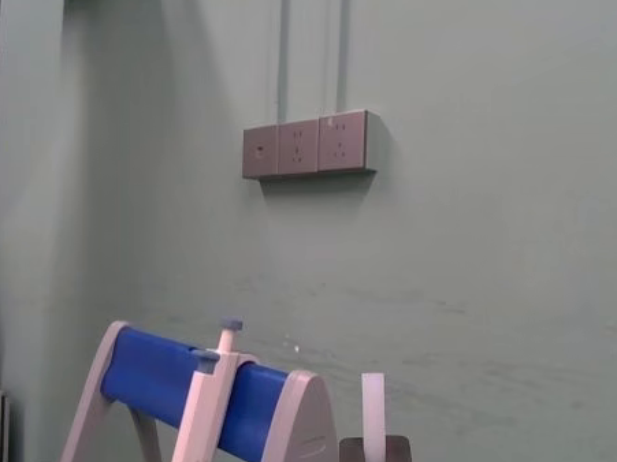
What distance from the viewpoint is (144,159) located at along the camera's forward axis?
123.5 cm

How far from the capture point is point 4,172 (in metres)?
1.760

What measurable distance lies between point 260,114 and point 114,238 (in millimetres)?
539

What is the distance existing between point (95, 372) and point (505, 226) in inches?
20.07

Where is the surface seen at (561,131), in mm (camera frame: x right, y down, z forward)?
(307, -120, 639)

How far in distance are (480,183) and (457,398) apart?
0.949ft

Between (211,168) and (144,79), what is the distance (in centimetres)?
33.3

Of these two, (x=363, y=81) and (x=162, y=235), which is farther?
(x=162, y=235)

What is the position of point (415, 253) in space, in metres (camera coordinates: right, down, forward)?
(0.153, 0.032, 0.762)

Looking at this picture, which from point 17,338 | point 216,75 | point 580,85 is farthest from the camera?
point 17,338

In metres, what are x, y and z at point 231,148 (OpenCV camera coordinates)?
(-0.143, -0.155, 1.036)

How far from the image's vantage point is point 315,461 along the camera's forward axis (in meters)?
0.380

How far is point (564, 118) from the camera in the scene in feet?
2.093

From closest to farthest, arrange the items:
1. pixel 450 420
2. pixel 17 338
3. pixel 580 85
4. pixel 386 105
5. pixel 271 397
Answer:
pixel 271 397, pixel 580 85, pixel 450 420, pixel 386 105, pixel 17 338

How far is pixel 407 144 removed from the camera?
30.81 inches

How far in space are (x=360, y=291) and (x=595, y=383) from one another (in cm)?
35.0

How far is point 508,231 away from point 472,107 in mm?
176

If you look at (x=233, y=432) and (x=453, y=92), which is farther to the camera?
(x=453, y=92)

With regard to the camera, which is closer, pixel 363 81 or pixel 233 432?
pixel 233 432

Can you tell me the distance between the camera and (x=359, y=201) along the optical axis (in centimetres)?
83.3

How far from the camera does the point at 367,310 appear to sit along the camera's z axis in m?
0.810

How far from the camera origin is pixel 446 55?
0.749m

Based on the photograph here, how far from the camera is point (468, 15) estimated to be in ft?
2.398
